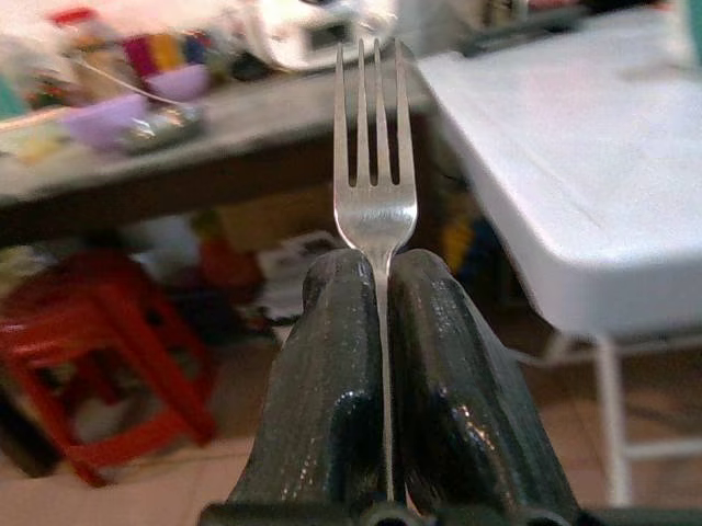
Input: what's the real distance the fork located at x=376, y=210 to the spot at x=663, y=491
Answer in a sentence.
Output: The segment joining the fork located at x=376, y=210 and the spot at x=663, y=491 has a length of 963 millimeters.
Input: Distance from camera to the fork located at x=376, y=210 minus distance to the spot at x=357, y=317: what is it? Answer in a sentence.
Output: How much farther the fork located at x=376, y=210 is than the spot at x=357, y=317 from the camera: 46 millimeters.
Input: Figure out whether the spot at x=668, y=277 or the spot at x=568, y=179 is nearer the camera. Answer in a sentence.
Output: Comparing the spot at x=568, y=179 and the spot at x=668, y=277, the smaller distance from the camera belongs to the spot at x=668, y=277.
Input: Which object lies further away from the lens, the spot at x=564, y=201 or the spot at x=182, y=489? Answer in a sentence.
Output: As for the spot at x=564, y=201 and the spot at x=182, y=489, the farther away is the spot at x=182, y=489.
Input: Give me the depth of the spot at x=663, y=491. Answer in a sentence.
Output: Seen from the camera, the spot at x=663, y=491 lies at a depth of 785 millimeters.
